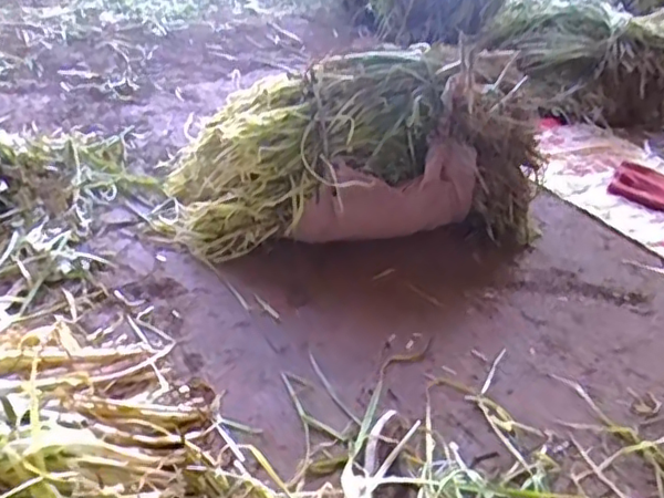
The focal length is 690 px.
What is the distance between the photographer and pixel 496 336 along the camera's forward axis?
1.255 meters

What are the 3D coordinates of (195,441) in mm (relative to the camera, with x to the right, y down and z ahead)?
(-150, 211, 755)

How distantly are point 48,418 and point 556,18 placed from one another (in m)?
2.567

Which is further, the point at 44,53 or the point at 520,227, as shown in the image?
the point at 44,53

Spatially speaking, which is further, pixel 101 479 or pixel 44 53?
pixel 44 53

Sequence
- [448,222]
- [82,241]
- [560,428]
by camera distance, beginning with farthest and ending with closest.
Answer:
[448,222] > [82,241] > [560,428]

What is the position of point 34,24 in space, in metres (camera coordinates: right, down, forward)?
(-1.062, -0.801, 2.452)

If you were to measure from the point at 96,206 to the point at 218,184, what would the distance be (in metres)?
0.278

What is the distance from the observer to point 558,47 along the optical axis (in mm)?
2540

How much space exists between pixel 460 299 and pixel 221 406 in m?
0.557

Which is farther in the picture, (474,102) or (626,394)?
(474,102)

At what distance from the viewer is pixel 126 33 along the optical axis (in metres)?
2.566

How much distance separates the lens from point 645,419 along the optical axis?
1.125 metres

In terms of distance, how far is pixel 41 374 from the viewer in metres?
0.674

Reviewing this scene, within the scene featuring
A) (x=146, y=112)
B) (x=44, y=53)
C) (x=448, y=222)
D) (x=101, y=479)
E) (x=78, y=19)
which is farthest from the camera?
(x=78, y=19)

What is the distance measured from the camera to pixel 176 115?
6.533 ft

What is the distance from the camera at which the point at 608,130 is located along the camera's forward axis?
2404 millimetres

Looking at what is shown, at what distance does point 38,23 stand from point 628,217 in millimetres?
2075

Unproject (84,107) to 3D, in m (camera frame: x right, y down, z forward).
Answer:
(-0.710, -0.405, 1.971)

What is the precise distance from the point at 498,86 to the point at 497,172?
0.191m

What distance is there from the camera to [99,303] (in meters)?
1.192

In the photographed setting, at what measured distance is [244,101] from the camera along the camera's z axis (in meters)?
1.484

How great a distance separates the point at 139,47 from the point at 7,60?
0.461m
